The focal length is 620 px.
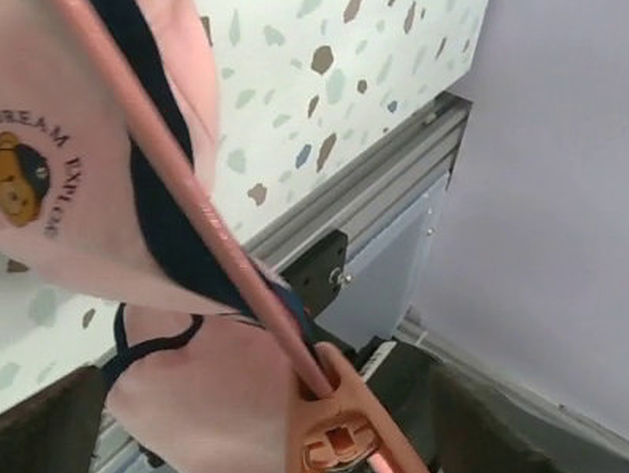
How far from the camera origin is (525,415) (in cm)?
10.7

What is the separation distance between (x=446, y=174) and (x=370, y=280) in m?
0.13

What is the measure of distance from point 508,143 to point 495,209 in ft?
0.24

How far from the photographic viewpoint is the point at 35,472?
10.0 cm

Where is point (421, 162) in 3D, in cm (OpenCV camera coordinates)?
(9.3, -6.4, 54.3)

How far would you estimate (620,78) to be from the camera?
0.48m

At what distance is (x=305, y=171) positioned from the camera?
382mm

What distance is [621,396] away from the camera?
0.63 metres

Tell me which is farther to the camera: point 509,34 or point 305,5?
point 509,34

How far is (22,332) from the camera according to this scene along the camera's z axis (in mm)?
246

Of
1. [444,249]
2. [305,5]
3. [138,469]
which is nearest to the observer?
[305,5]

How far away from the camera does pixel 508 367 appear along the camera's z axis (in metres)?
0.70

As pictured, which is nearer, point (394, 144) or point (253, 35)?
point (253, 35)

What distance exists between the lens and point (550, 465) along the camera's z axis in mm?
83

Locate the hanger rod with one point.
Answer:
(177,174)

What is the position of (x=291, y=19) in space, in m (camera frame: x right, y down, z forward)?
(-0.011, -0.103, 0.299)

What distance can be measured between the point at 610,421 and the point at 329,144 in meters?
0.47

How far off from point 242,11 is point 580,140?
0.36 m
